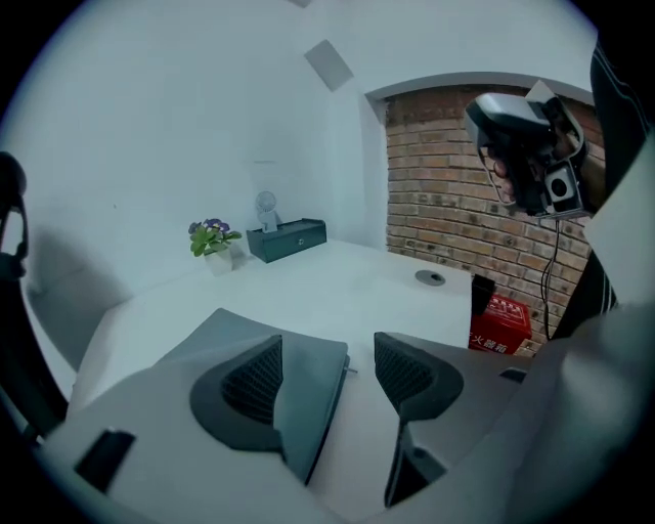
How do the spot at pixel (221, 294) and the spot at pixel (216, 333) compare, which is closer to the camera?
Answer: The spot at pixel (216, 333)
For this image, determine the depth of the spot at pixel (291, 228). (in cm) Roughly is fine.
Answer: 49 centimetres
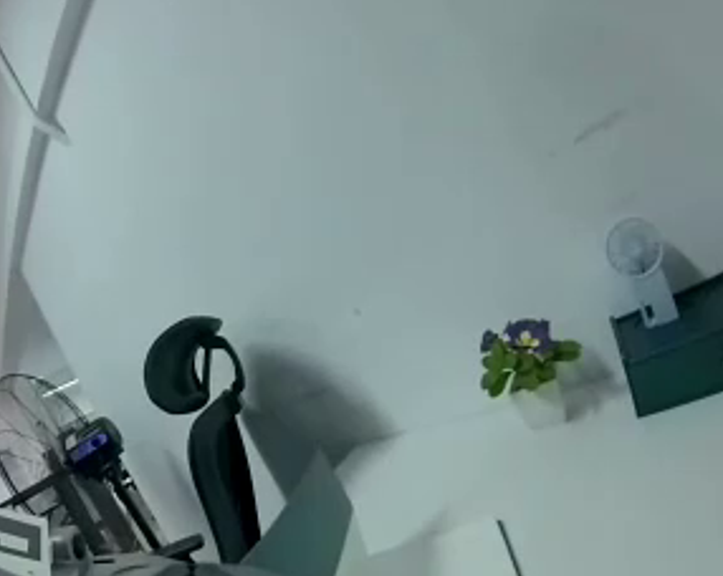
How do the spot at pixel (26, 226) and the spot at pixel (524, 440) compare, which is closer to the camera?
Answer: The spot at pixel (524, 440)
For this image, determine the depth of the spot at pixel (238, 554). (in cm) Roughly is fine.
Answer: 46 centimetres
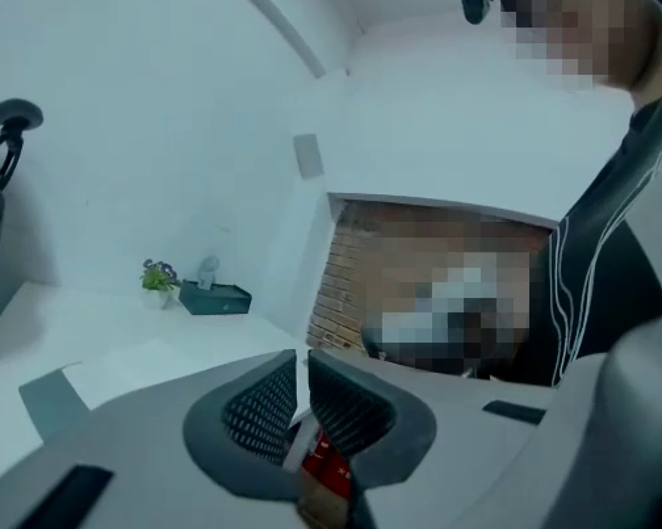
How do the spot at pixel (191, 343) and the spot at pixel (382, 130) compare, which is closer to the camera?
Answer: The spot at pixel (191, 343)
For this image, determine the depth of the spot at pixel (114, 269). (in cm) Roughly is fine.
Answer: 38 centimetres
